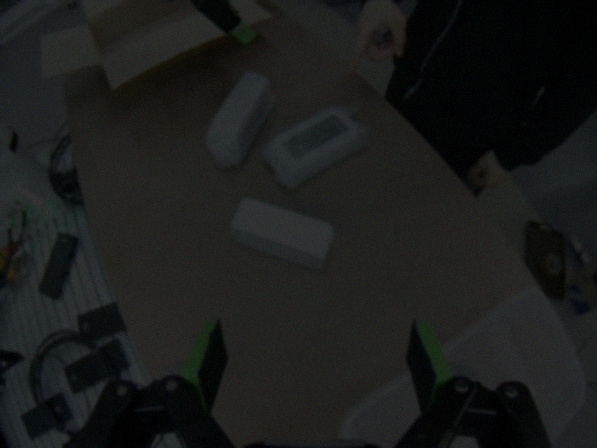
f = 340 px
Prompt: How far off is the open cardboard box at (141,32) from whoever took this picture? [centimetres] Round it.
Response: 73

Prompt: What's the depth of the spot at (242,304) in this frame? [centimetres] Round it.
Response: 47

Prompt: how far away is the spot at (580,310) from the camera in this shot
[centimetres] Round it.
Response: 130

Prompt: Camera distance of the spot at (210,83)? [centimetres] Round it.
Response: 64

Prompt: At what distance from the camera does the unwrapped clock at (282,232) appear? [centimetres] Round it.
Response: 43

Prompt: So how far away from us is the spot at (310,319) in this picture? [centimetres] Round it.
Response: 46

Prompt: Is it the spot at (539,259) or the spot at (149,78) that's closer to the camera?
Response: spot at (149,78)

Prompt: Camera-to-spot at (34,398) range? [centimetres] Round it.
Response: 49

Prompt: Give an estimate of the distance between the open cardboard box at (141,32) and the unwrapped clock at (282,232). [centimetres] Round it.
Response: 74

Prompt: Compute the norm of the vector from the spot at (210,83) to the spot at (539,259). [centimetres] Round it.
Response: 170

